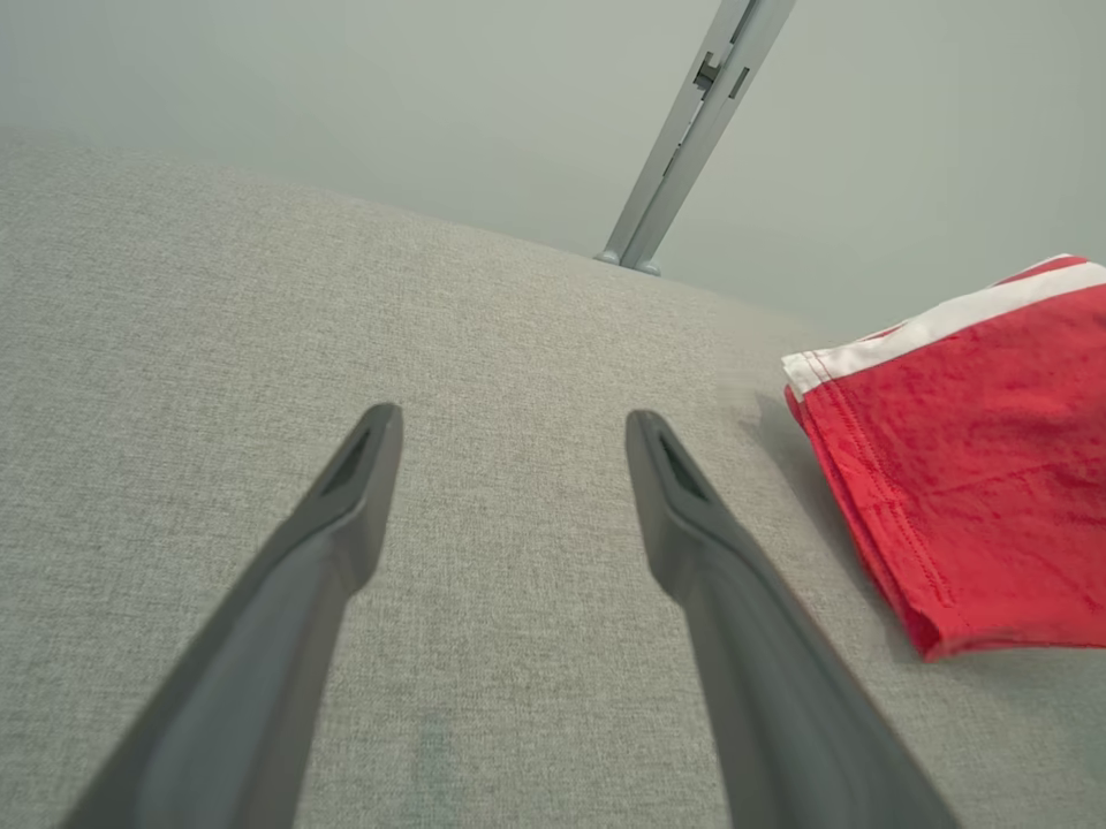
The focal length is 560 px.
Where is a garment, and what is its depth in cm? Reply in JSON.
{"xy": [1027, 458], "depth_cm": 22.9}
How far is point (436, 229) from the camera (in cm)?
39.1
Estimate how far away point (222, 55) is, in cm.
55.1
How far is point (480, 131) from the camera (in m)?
0.625
